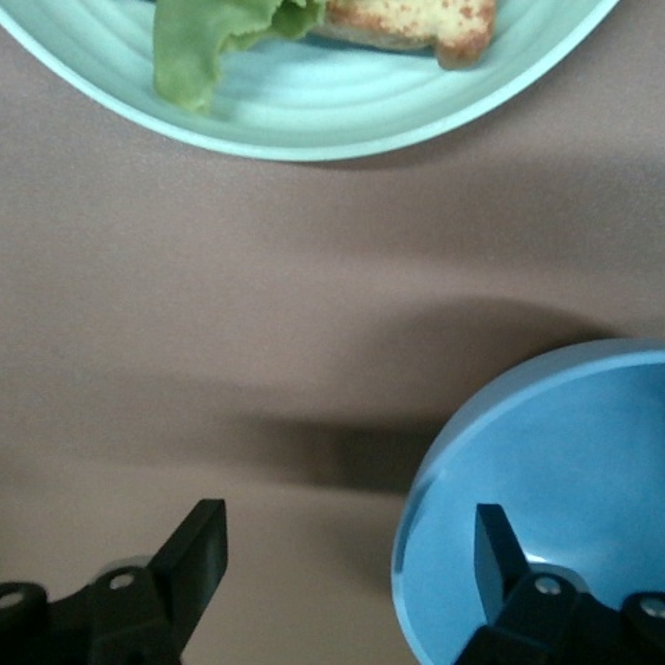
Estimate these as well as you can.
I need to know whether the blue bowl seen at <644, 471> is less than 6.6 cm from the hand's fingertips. No.
